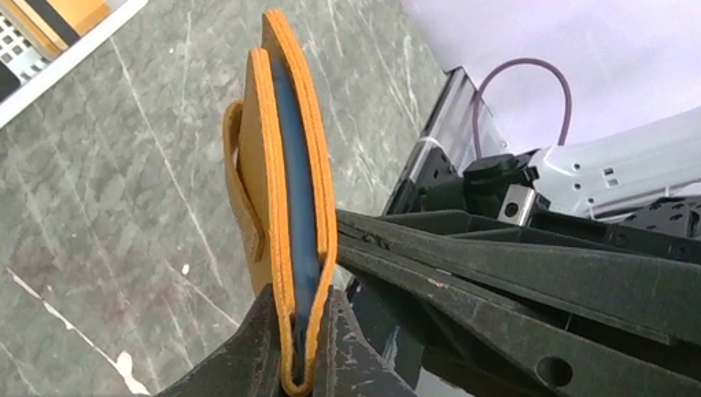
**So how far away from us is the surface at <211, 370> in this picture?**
Maybe 8.9cm.

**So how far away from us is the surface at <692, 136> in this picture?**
Maybe 47.9cm.

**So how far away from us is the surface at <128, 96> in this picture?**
Maybe 42.1cm.

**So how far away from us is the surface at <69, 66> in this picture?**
Maybe 34.4cm.

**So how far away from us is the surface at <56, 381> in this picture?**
Maybe 32.7cm.

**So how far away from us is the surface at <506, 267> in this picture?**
Maybe 16.5cm.

